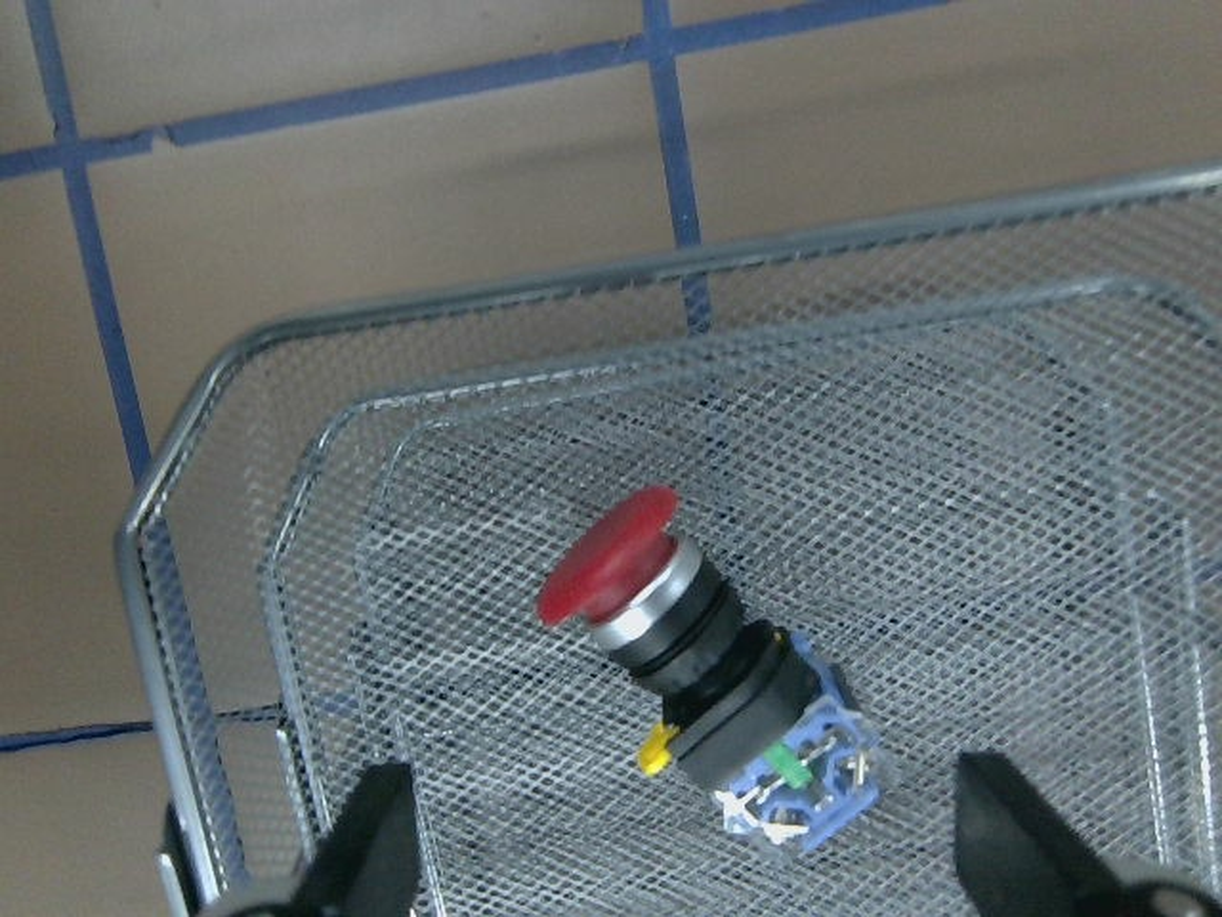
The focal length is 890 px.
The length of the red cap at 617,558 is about 5 cm.
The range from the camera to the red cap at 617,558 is 22 cm.
